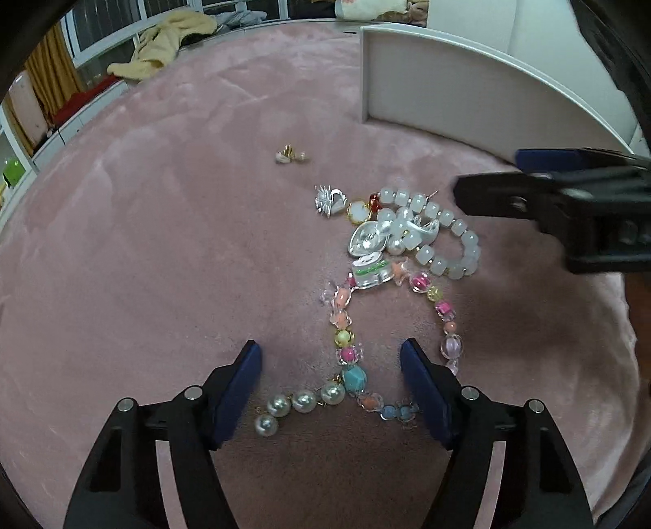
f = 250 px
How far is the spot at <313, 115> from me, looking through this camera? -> The spot at <313, 115> sits about 0.198 m away.
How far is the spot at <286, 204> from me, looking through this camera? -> The spot at <286, 204> sits about 0.148 m away.
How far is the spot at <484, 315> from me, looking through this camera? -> The spot at <484, 315> sits about 0.113 m away.
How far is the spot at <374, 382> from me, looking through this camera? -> The spot at <374, 382> sits about 0.105 m away.
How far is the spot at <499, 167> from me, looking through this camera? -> The spot at <499, 167> sits about 0.171 m away.
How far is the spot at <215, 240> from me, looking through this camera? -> The spot at <215, 240> sits about 0.136 m away.
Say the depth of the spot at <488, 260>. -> 0.127 m.
